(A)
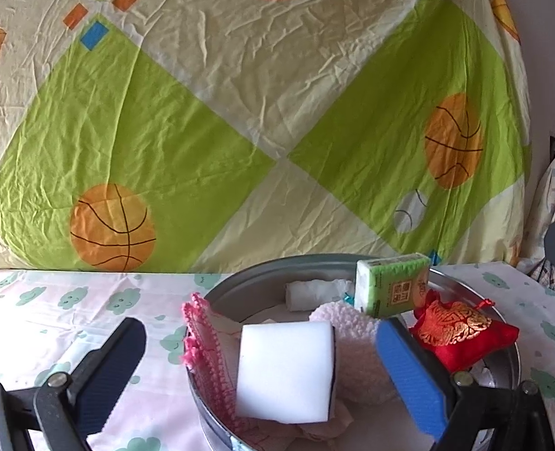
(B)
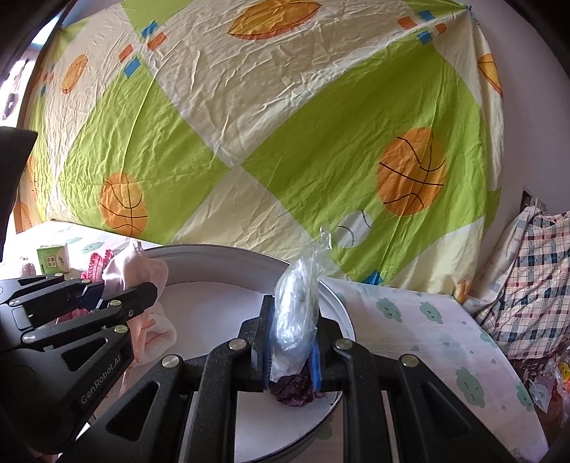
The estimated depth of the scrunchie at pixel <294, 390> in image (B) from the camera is 142 millimetres.
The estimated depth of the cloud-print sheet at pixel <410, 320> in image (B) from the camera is 292 millimetres.
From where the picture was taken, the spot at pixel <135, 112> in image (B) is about 278 millimetres away.
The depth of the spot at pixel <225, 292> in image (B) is 291 millimetres.
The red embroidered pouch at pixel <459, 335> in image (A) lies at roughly 157 millimetres from the camera.
